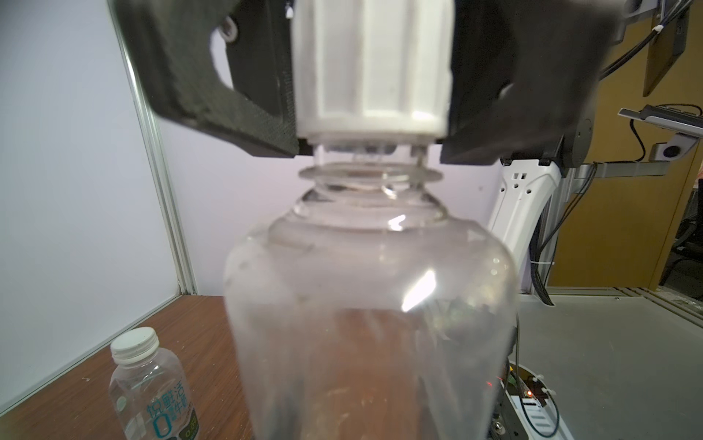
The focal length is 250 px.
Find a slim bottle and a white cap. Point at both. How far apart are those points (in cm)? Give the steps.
Slim bottle: pixel (150, 391), depth ≈ 28.2 cm
White cap: pixel (135, 344), depth ≈ 27.4 cm
Gap across the image ≈ 5.5 cm
Depth gap = 28.2 − 27.4 = 0.8 cm
Distance = √(gap across the image² + depth gap²) = √(5.5² + 0.8²) = 5.6 cm
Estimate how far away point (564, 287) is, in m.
0.63
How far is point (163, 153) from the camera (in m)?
0.63
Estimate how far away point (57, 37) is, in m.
0.45
